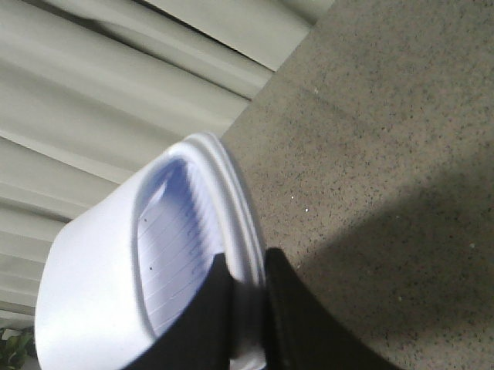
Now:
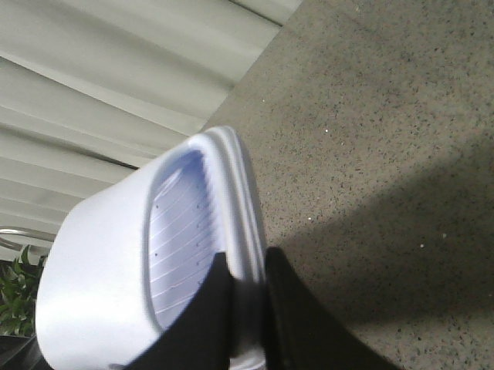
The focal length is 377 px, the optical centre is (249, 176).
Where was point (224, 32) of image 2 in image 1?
[197, 105]
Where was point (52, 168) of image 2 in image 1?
[20, 235]
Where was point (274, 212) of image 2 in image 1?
hidden
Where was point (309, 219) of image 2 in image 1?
hidden
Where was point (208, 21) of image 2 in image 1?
[182, 95]
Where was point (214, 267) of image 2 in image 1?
on the gripper
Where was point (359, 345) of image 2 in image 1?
on the gripper
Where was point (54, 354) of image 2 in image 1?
out of view
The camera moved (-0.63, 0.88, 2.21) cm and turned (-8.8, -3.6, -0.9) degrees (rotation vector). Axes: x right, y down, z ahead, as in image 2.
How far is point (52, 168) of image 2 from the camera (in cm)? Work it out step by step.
Same point in image 1: (20, 235)
Lens distortion: small
Corrected for the turn = (20, 235) rotated by (8.8, 3.6, 0.9) degrees = (53, 172)
Shift in y = 172 - 168 = 4 px, too small to triangulate
Depth by eye ≈ 100.1 cm
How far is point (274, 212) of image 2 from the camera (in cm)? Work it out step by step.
Same point in image 1: hidden, so can't triangulate
Depth by eye ≈ 47.3 cm
